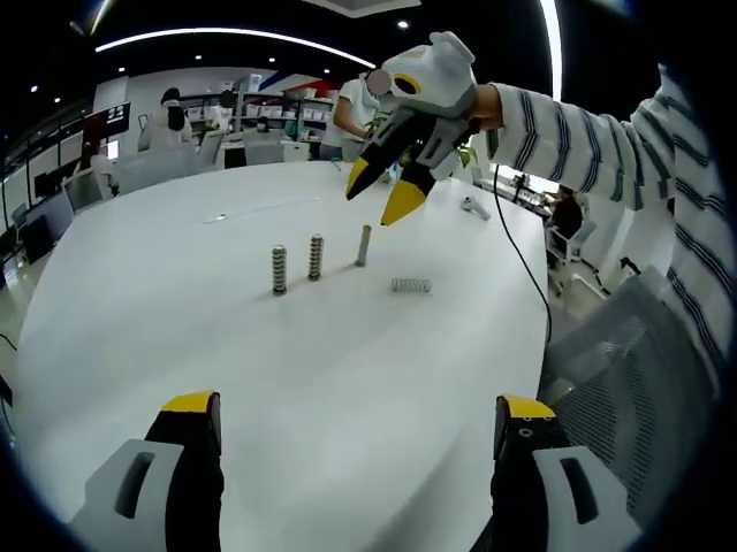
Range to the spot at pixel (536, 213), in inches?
Approx. 95.6 inches
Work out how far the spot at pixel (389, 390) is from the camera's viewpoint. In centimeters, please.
Approx. 19.0 centimeters
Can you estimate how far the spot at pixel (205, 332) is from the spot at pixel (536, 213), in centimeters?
Approx. 338.2 centimeters
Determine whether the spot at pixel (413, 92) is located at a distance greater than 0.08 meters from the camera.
Yes
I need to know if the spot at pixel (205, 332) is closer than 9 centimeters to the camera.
No
